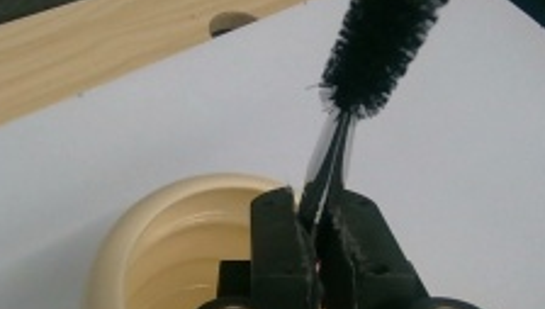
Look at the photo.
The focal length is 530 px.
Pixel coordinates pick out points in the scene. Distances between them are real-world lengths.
Q: How far are the point at (x=375, y=285) and the point at (x=98, y=25) from each other? Tell me briefly.
A: I get 37.1 cm.
Q: Please identify which of the point at (x=375, y=285) and the point at (x=234, y=20) is nearest the camera. Tell me briefly.
A: The closer one is the point at (x=375, y=285).
Q: What's the camera's distance to the bottle brush located at (x=392, y=10)? Tell me briefly.
A: It's roughly 8.6 cm from the lens.
Q: Is the point at (x=98, y=25) more than 70 cm from where the picture was taken? Return a boolean.
A: False
